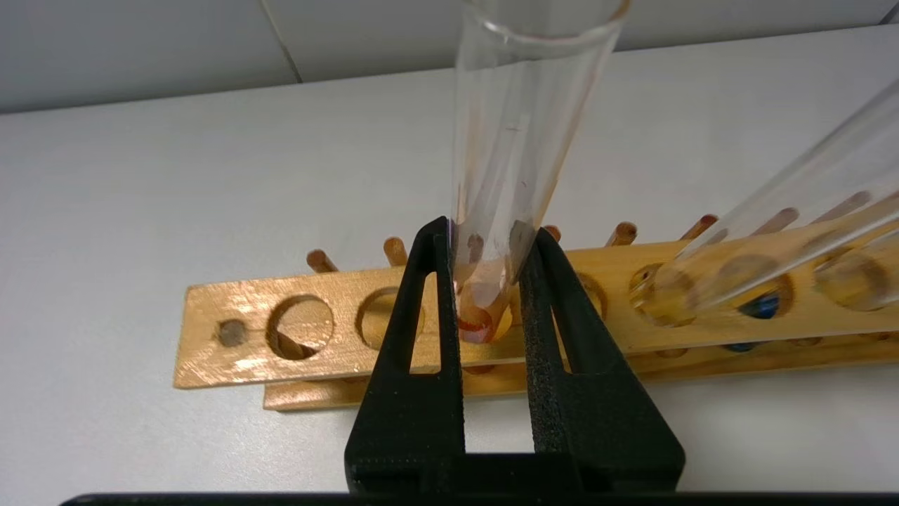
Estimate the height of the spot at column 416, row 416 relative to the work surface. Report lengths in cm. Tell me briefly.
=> Measured up from the work surface, the spot at column 416, row 416 is at 15.3cm.
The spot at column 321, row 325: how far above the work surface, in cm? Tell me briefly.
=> The spot at column 321, row 325 is 8.2cm above the work surface.
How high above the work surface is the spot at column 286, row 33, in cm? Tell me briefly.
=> Relative to the work surface, the height of the spot at column 286, row 33 is 3.5cm.
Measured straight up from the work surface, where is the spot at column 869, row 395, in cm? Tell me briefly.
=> Measured up from the work surface, the spot at column 869, row 395 is at 0.0cm.
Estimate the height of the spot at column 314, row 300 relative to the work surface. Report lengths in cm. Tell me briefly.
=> Relative to the work surface, the height of the spot at column 314, row 300 is 8.3cm.
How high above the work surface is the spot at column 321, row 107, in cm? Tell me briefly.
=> The spot at column 321, row 107 is 0.0cm above the work surface.
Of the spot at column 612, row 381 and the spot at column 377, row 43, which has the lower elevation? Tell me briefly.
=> The one that's lower is the spot at column 377, row 43.
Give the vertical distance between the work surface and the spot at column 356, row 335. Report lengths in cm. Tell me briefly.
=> Relative to the work surface, the height of the spot at column 356, row 335 is 8.9cm.
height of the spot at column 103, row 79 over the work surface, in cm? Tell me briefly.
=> Measured up from the work surface, the spot at column 103, row 79 is at 1.8cm.
